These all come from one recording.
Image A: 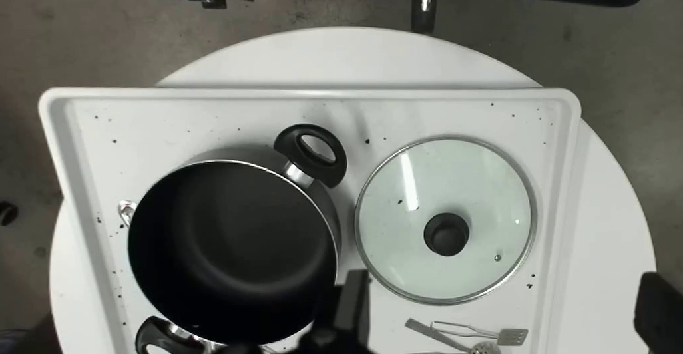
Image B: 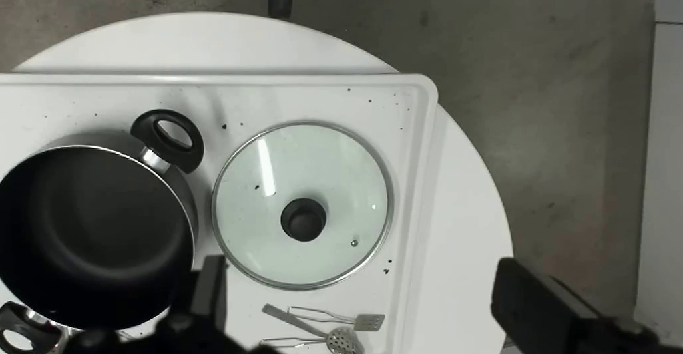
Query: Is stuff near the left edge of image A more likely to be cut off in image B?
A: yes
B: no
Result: A
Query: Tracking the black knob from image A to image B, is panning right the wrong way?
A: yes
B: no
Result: A
